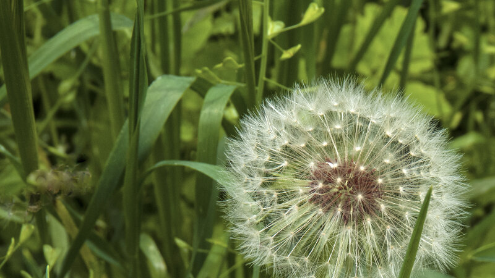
Distance between the curved grass blade at (117, 156) and the dandelion seed at (342, 192) please
In centimeters, please. Round it. Answer in JSON.
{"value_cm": 5}
How far does the camera sit from the brown flower center at (346, 189) in centimeters? Round it. Answer in JSON.
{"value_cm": 18}
What's the camera's distance to the dandelion seed in centimeters? Round it. Answer in JSON.
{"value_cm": 18}
distance camera the spot at (330, 93)
In centimeters, please. Round it. Answer in JSON.
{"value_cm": 19}
10 centimeters — is the curved grass blade at (117, 156) closer than that to the camera? Answer in JSON.
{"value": false}
